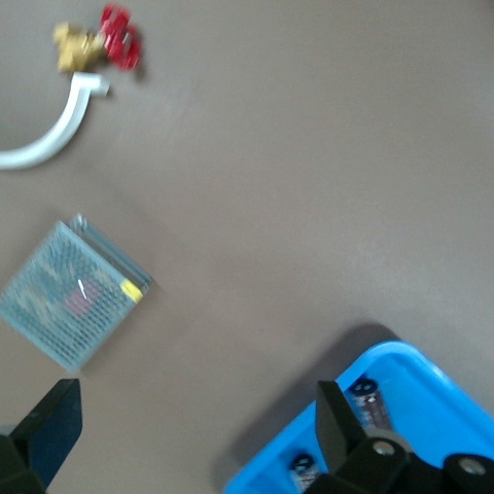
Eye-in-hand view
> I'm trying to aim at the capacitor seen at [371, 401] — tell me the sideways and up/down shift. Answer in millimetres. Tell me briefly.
Correction is 156 millimeters right and 107 millimeters down.
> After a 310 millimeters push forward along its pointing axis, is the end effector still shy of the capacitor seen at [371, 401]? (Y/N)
N
